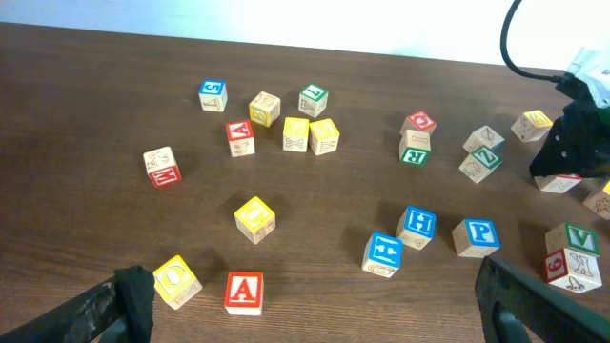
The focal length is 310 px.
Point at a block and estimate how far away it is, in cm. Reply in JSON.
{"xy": [176, 284], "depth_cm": 26.8}
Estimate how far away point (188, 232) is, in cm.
33.1
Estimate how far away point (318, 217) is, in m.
0.351
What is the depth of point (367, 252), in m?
0.304
